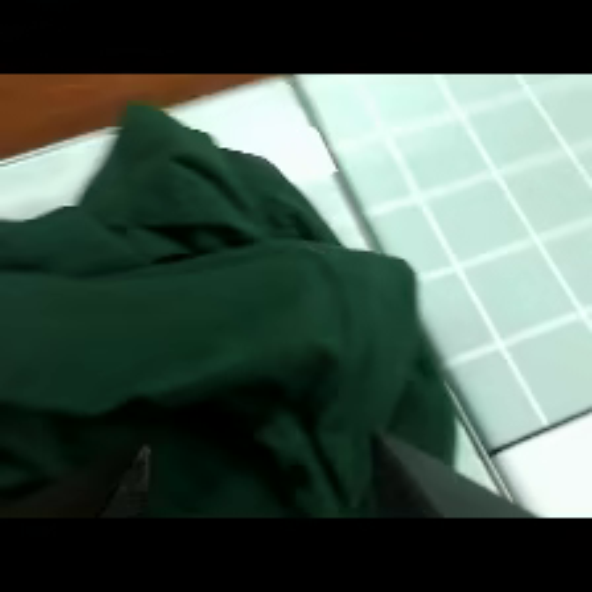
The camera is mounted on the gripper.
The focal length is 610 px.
**Question:** Estimate how far the surface at 495,191 lies from the surface at 19,181 in the physical scene. Give it in cm. No need to be exact.
**Answer:** 28 cm

**Question:** Estimate how far the surface at 535,215 lies from the surface at 455,286 in the physical scene. Give it in cm. No need to be exact.
**Answer:** 7 cm

**Question:** Estimate how far the surface at 48,170 lies from the surface at 582,329 in the physical scene. Give it in cm. No need to be exact.
**Answer:** 31 cm

**Question:** How far off is the surface at 48,170 from whoever took this picture (cm)? No need to be exact.
**Answer:** 36 cm

**Question:** So how much further back is the surface at 535,215 than the surface at 122,490, then (cm)? No need to be exact.
**Answer:** 19 cm

**Question:** What is the distance between the camera and the surface at 455,286 (cm)? No need to be exact.
**Answer:** 33 cm

